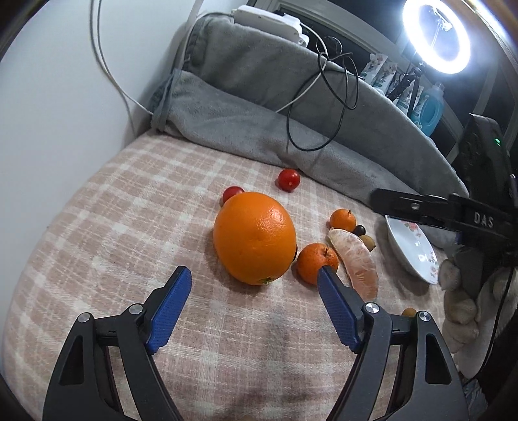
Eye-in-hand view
Query: A scanner reads this picture one horizontal line at a time, beginning with the bottom line. Which of the red tomato at column 288, row 180 or the peeled citrus segment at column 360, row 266 does it reach first?
Result: the peeled citrus segment
Query: At the same range, which of the red tomato at column 288, row 180 or the large orange at column 254, row 239 would return more points to a depth camera?
Result: the large orange
Query: If the peeled citrus segment tows the large orange at column 254, row 239 behind it, which way is the pair heading in the image, right or left?
Result: right
Query: Towing the red tomato at column 288, row 180 and the large orange at column 254, row 239 away from the lens together, is the large orange at column 254, row 239 the trailing one?
Result: yes
Query: Which item needs a wide doorway for the arm to carry it through, the red tomato at column 288, row 180 or the large orange at column 254, row 239?
Result: the large orange
Query: Of the two ends of the x-interval covering the large orange at column 254, row 239 and the peeled citrus segment, which, right or left, is set by the peeled citrus segment?
Result: right
